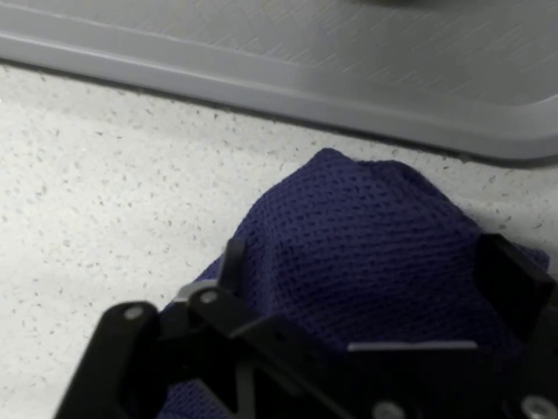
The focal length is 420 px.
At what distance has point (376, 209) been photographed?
0.161m

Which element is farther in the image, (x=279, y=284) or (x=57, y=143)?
(x=57, y=143)

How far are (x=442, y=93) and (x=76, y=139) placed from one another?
0.568 feet

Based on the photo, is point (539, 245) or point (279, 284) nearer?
point (279, 284)

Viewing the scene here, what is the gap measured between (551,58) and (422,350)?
0.147m

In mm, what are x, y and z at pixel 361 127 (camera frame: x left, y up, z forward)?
(-34, 34, 176)

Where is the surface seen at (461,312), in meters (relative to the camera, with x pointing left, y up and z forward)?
(-0.071, -0.040, 0.164)

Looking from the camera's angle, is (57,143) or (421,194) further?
(57,143)

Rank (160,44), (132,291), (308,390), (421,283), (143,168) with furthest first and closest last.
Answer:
(132,291), (143,168), (160,44), (421,283), (308,390)

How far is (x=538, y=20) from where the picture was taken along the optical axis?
0.553ft

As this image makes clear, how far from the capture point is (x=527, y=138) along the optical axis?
171mm

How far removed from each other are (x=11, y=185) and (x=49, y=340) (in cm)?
9.6

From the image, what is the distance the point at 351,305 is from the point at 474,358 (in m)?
0.077

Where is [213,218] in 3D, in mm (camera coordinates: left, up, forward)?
(34, -5, 217)

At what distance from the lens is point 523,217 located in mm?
200

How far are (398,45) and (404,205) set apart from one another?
7.0cm

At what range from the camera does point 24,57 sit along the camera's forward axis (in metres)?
0.182

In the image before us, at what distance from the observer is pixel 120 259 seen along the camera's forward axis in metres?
0.231

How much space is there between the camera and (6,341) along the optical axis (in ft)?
0.847

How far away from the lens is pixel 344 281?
0.531ft

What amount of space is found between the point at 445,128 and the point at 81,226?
186 mm

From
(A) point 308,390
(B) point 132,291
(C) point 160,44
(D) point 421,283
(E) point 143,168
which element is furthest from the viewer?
(B) point 132,291

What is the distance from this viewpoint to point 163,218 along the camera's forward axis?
0.219 meters
